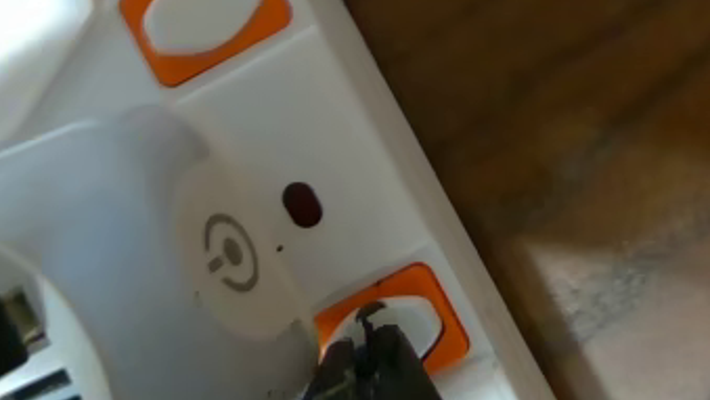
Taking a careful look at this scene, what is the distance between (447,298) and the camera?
0.102 meters

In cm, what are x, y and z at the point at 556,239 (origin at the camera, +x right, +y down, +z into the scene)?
(3.3, 0.6, 11.3)

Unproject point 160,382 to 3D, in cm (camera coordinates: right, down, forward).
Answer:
(-2.0, 1.9, 7.2)

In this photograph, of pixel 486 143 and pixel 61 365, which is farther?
pixel 486 143

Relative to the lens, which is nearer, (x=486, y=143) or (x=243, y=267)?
(x=243, y=267)

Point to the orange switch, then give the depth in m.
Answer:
(411, 310), 0.101 m

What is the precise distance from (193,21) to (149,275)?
0.136ft

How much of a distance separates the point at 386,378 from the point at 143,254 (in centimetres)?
3.1

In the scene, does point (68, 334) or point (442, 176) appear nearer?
point (68, 334)

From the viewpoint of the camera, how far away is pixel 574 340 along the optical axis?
0.117 metres

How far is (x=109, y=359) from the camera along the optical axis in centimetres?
7.0

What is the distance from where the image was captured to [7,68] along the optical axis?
0.334 ft

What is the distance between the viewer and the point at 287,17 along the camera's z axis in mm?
95

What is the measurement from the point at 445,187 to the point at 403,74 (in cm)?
2.0

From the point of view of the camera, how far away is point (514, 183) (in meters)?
0.112

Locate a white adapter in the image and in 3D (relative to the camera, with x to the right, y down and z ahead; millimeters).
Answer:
[32,338], at (-35, 15, 73)

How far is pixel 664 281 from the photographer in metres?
0.110

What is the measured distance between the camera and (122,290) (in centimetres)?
7.0
